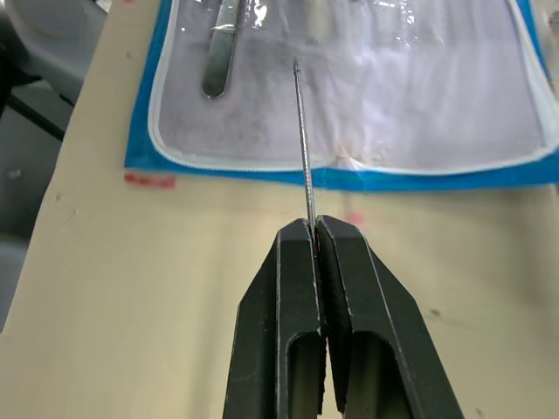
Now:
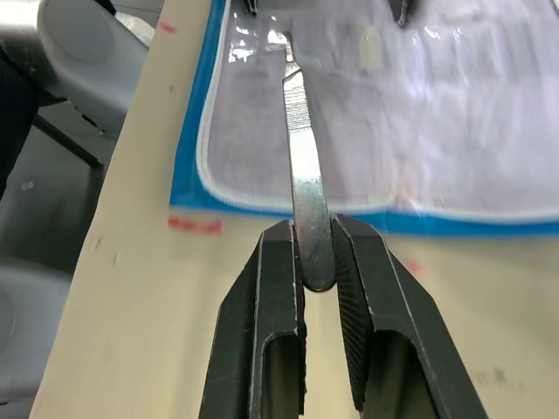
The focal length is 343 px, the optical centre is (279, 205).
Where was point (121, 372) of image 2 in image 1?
[82, 315]
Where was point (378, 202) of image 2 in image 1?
[320, 161]
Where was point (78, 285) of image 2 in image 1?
[41, 241]
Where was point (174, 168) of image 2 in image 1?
[128, 133]
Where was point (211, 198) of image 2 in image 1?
[164, 160]
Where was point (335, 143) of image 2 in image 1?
[281, 108]
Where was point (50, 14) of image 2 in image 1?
out of view
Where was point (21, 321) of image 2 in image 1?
[4, 290]
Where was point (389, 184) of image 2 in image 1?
[332, 145]
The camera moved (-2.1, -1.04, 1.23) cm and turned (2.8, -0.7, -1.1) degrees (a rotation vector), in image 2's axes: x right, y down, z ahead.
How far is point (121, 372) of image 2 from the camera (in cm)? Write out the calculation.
Match in image 1: (82, 315)
Lens distortion: small
Without the rotation = (82, 315) rotated by (-2.8, 0.7, 1.1) degrees = (82, 329)
Disparity in y = 329 - 372 = -43 px
Pixels from centre = 329 - 205 = 124 px
Depth = (focal length * move down - pixels from centre * move ahead) / disparity = (343 * (-1.04) - 124 * 1.23) / (-43) = (-356.72 - 152.52) / (-43) = -509.24 / (-43) = 11.8 cm
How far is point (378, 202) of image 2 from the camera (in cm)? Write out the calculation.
Match in image 1: (320, 161)
Lens distortion: small
Without the rotation = (320, 161) rotated by (-2.8, 0.7, 1.1) degrees = (325, 179)
Disparity in x = 325 - 378 = -53 px
Pixels from centre = 325 - 279 = 46 px
Depth = (focal length * move right - pixels from centre * move ahead) / disparity = (343 * (-2.1) - 46 * 1.23) / (-53) = (-720.3 - 56.58) / (-53) = -776.88 / (-53) = 14.7 cm
